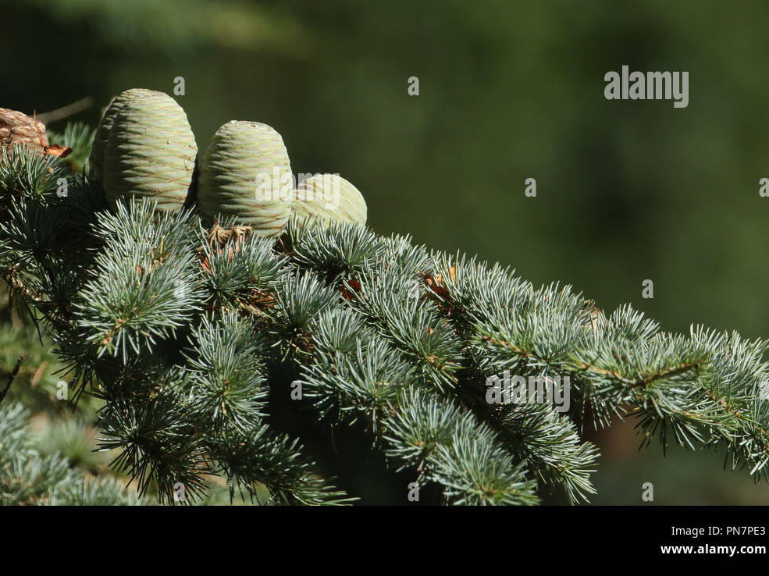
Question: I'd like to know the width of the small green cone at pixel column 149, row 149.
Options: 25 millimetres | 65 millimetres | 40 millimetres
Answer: 40 millimetres

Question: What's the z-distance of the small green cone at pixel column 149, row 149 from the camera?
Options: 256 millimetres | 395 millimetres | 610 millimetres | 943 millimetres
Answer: 610 millimetres

